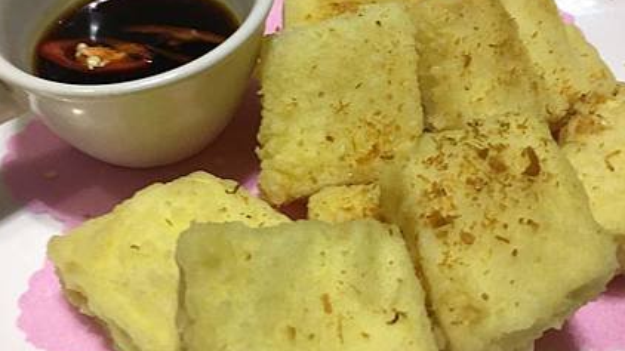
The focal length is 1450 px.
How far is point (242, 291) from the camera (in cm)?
27.7
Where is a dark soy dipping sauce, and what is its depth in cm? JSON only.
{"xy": [131, 34], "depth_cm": 34.0}
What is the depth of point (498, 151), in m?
0.30
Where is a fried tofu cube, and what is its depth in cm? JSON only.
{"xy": [304, 329], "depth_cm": 27.2}
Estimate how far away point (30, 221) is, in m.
0.33
